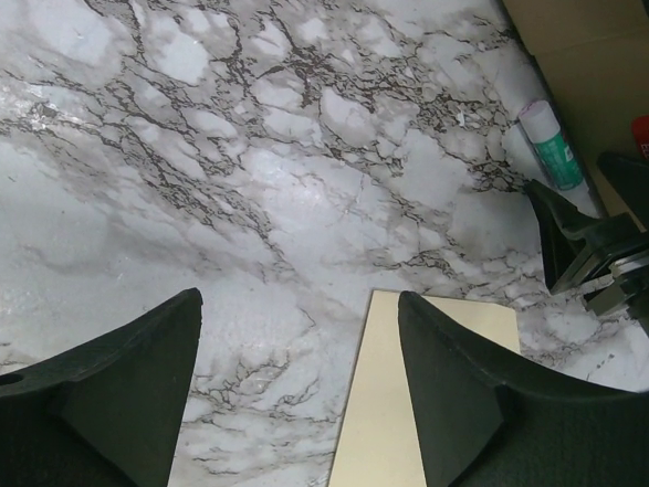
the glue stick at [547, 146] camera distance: 299 mm
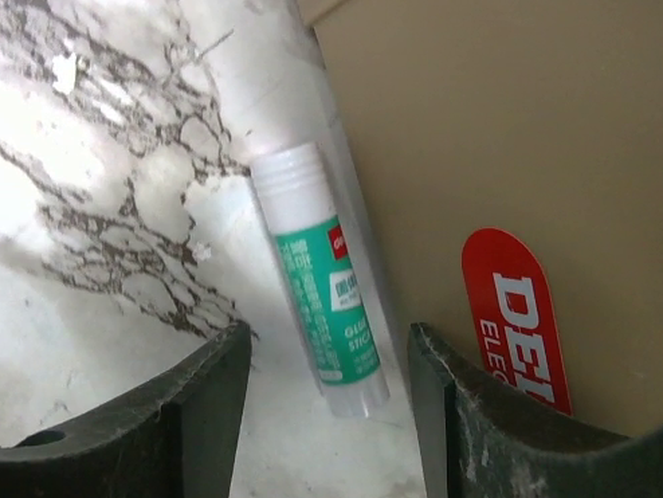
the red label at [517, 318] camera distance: 111 mm
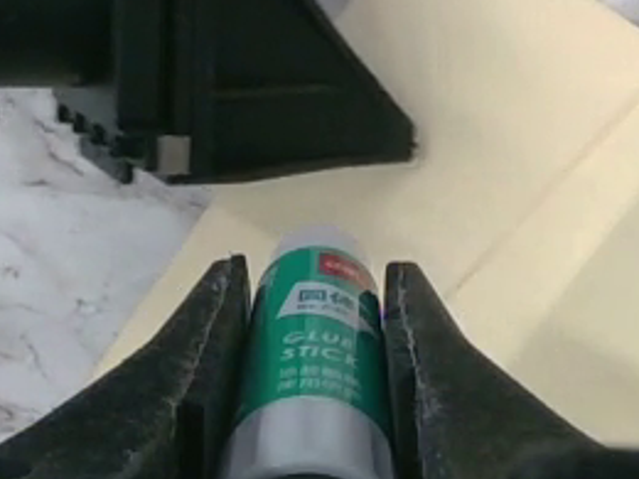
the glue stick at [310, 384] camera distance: 112 mm
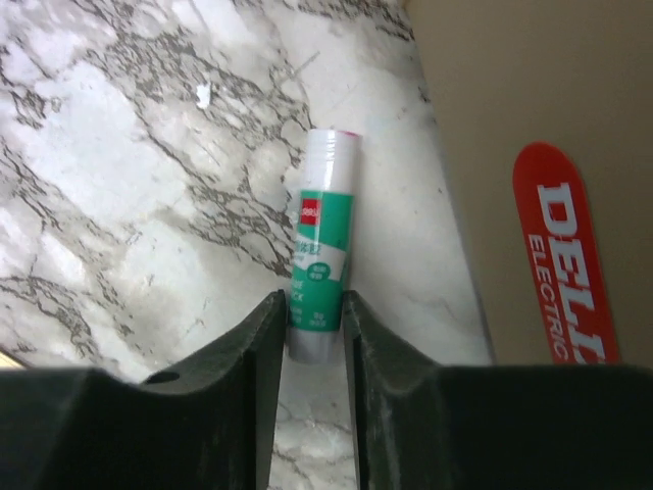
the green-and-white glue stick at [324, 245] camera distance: 140 mm
